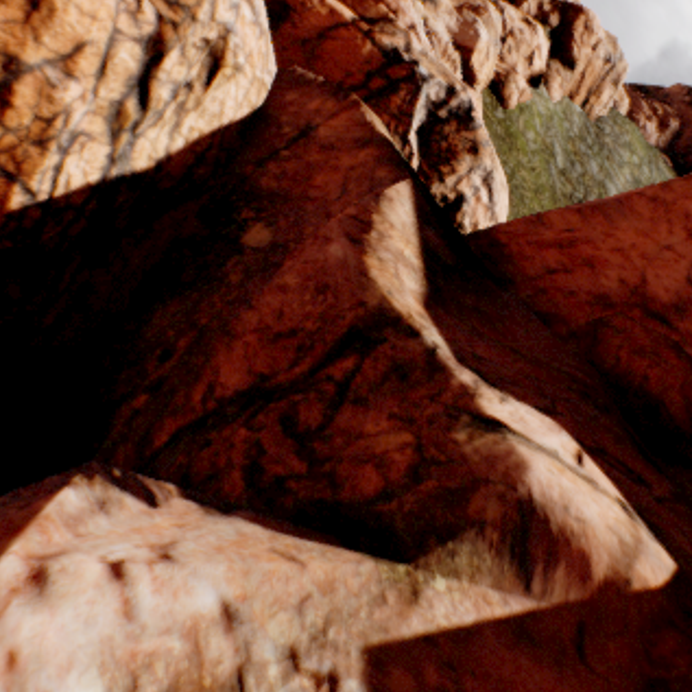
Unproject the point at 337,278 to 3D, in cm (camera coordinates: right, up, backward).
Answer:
(-10, 131, -1313)

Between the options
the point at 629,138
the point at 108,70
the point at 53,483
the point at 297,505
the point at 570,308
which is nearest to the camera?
the point at 53,483

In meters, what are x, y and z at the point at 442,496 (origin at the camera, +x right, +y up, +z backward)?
(1.30, -1.88, -9.33)

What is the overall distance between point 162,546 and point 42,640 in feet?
4.55

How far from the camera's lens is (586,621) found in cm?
943

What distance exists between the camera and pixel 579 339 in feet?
63.0

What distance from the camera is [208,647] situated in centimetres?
698

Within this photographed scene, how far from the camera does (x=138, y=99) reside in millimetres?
14607

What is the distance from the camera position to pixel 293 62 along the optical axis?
2153 centimetres

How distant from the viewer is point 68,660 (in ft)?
20.8

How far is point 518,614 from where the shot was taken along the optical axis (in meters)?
9.03

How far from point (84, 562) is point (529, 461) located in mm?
5608

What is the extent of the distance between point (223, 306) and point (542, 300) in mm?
9770

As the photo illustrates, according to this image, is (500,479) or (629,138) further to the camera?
(629,138)

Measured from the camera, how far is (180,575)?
7.14m

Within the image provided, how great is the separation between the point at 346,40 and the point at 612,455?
15.8m

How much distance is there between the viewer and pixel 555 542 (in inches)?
367

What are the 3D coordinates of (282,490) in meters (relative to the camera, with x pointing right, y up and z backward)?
(-0.76, -1.87, -10.28)

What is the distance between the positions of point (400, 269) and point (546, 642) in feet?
23.5

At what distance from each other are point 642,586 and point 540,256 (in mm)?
12014

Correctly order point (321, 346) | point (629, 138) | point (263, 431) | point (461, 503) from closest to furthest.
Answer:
point (461, 503) → point (263, 431) → point (321, 346) → point (629, 138)

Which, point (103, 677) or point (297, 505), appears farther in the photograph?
point (297, 505)

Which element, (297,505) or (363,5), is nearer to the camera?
(297,505)
